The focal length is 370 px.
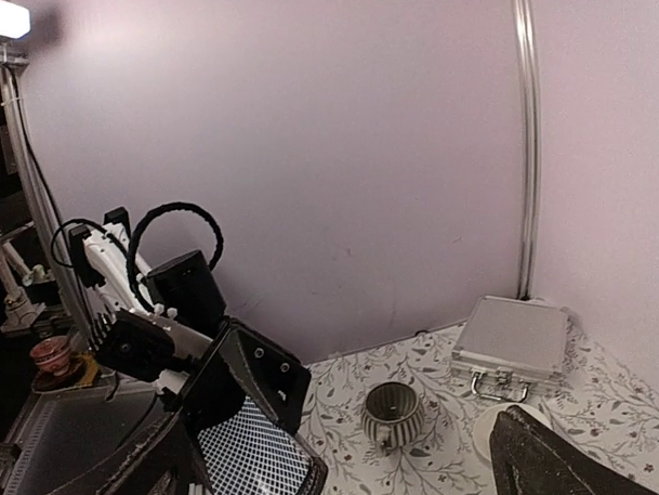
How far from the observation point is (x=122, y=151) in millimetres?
588

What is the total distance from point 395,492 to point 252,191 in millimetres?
557

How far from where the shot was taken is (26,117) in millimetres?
512

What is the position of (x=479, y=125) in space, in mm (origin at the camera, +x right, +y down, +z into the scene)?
(313, -255, 697)

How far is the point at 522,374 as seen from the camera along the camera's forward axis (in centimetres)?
55.1

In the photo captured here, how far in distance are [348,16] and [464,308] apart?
2.287ft

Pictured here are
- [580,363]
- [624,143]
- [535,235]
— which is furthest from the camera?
[535,235]

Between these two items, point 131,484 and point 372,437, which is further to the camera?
point 372,437

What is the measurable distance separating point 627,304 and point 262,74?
796mm

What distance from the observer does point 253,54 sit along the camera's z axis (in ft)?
1.888

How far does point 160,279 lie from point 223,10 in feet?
1.654

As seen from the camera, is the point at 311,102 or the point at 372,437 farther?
the point at 311,102

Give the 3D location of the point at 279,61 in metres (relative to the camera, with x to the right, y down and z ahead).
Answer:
(-0.088, -0.326, 0.588)

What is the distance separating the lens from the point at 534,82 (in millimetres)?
656

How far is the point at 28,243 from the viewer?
94.6 cm

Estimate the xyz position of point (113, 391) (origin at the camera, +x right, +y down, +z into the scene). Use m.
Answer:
(-0.495, 0.328, 0.701)

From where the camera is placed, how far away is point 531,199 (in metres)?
0.760

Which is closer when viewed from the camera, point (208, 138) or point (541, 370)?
point (541, 370)

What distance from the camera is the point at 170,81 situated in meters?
0.564

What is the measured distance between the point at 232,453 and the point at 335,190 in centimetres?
56.3

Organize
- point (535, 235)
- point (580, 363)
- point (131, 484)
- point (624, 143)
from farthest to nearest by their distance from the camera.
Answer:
point (535, 235), point (580, 363), point (624, 143), point (131, 484)

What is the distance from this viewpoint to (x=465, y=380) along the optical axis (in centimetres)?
62.5

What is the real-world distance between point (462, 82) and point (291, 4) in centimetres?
36.4
